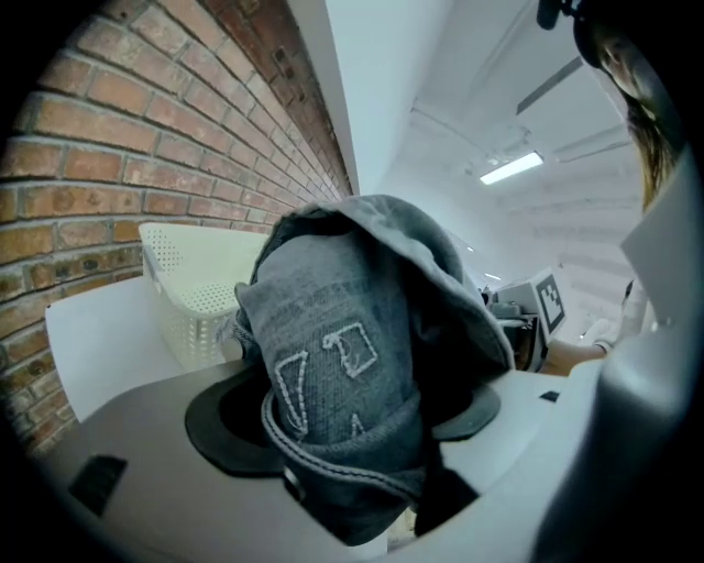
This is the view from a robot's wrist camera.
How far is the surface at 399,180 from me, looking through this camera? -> 286.2cm
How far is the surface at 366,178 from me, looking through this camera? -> 144.7cm
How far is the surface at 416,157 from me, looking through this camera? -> 255.2cm
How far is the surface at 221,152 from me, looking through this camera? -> 29.1cm
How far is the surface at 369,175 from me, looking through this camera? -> 142.6cm
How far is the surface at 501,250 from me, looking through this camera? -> 309.9cm
